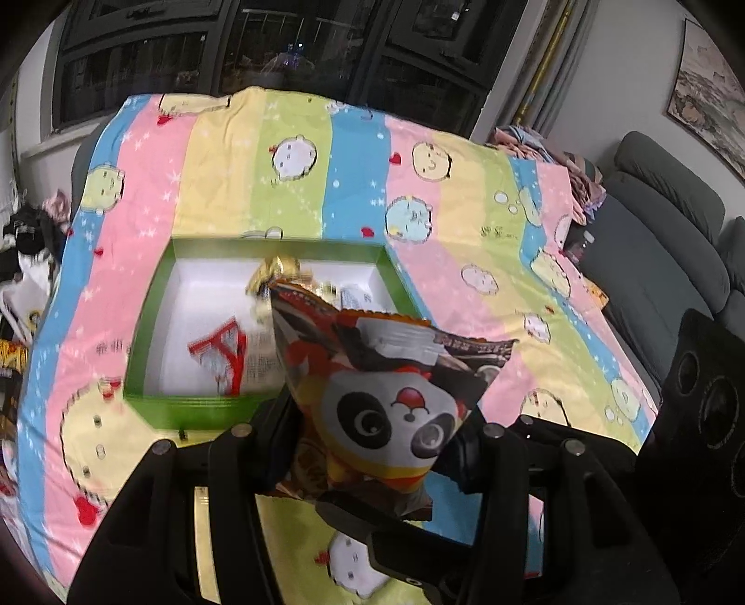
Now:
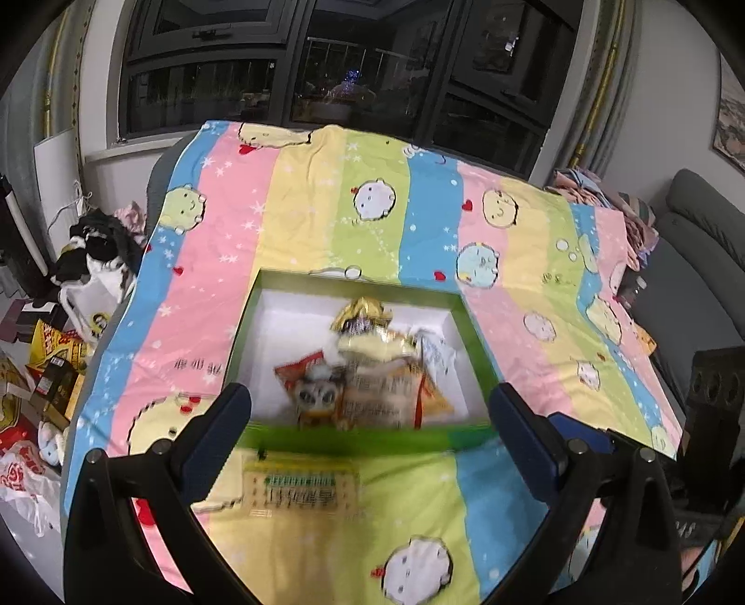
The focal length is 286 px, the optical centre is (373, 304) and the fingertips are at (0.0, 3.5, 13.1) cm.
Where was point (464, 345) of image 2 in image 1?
[392, 299]
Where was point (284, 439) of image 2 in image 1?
[202, 416]
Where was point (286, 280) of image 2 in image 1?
[200, 247]
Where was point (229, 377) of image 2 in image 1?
[136, 353]
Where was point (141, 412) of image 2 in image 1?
[68, 404]
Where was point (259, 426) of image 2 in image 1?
[175, 404]
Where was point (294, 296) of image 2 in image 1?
[210, 263]
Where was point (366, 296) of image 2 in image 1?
[281, 254]
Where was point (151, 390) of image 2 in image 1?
[75, 379]
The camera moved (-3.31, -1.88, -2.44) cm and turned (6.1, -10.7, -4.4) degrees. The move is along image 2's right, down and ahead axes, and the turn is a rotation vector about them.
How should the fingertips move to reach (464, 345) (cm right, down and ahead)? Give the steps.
Same point in image 1: (392, 299)
Lens distortion: too large to triangulate
Estimated depth ≈ 35.7 cm
Right of the camera ≈ 11.8 cm
Down from the camera ≈ 5.3 cm
From the fingertips = (right, down, depth) - fingertips = (11.8, 5.3, 35.7) - (0.0, 3.5, 13.1) = (11.8, 1.8, 22.6) cm
Would closing now pinch that exact spot? no
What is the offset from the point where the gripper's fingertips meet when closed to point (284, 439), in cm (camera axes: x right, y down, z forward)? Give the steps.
Same point in image 1: (202, 416)
Lens distortion: too large to triangulate
Estimated depth ≈ 21.3 cm
Right of the camera ≈ -7.5 cm
Down from the camera ≈ 11.3 cm
From the fingertips = (right, down, depth) - fingertips = (-7.5, 11.3, 21.3) - (0.0, 3.5, 13.1) = (-7.5, 7.8, 8.2) cm
Would closing now pinch that exact spot? no
